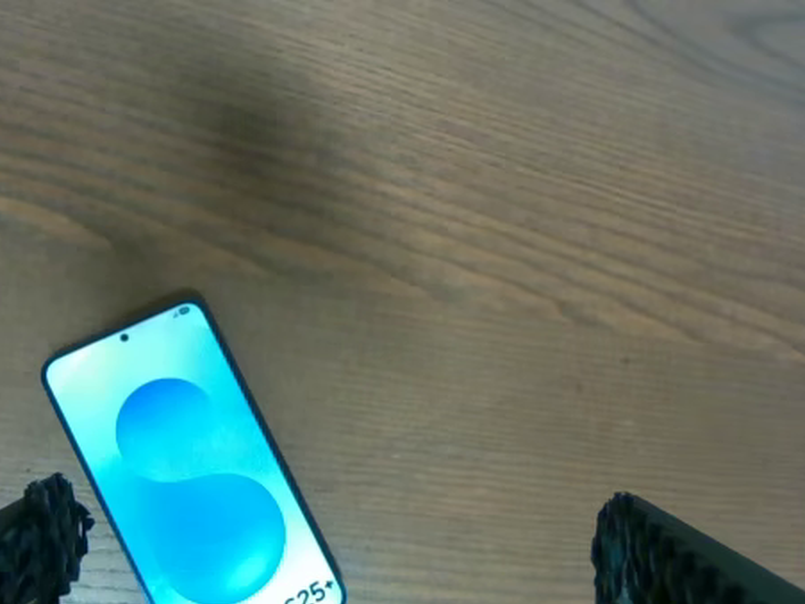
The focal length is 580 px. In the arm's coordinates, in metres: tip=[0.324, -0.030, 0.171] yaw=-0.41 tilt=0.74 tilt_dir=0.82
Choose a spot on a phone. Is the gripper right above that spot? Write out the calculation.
Phone: at (157, 410)
Where the gripper would land: (220, 483)
Gap right in the image ≈ -0.029 m
Gap up in the image ≈ 0.031 m
Image right, in the arm's axes = (cos(yaw), sin(yaw)) = (cos(-0.41), sin(-0.41)) = (0.917, -0.399)
Image up, in the arm's axes = (-sin(yaw), cos(yaw)) = (0.399, 0.917)
Move = gap right · image right + gap up · image up = -0.029 · (0.917, -0.399) + 0.031 · (0.399, 0.917) = (-0.014, 0.040) m
New position = tip + move = (0.324, -0.030) + (-0.014, 0.040) = (0.310, 0.010) m
Length of the move = √((-0.014)² + 0.040²) = 0.042 m
Lined up (within 0.02 m)? 0.042 ≥ 0.02, so no
